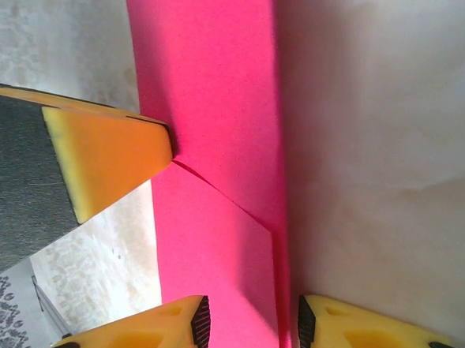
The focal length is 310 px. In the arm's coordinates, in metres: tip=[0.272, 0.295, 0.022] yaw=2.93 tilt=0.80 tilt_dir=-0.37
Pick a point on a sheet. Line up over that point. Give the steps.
Sheet: pixel (221, 118)
Spot straight below the gripper: (276, 294)
Offset right in the image ~ -0.025 m
Offset up in the image ~ 0.054 m
Image right, in the arm's axes = (cos(yaw), sin(yaw)) = (cos(2.93), sin(2.93)) = (-0.978, 0.210)
Image up, in the arm's axes = (-sin(yaw), cos(yaw)) = (-0.210, -0.978)
Move = offset right * image right + offset up * image up = -0.025 * (-0.978, 0.210) + 0.054 * (-0.210, -0.978) = (0.013, -0.058) m
New position = tip + move = (0.272, 0.295) + (0.013, -0.058) = (0.285, 0.237) m
Distance to move = sqrt(0.013**2 + (-0.058)**2) = 0.059 m
Lined up before the move (within 0.02 m)? 0.059 >= 0.02, so no
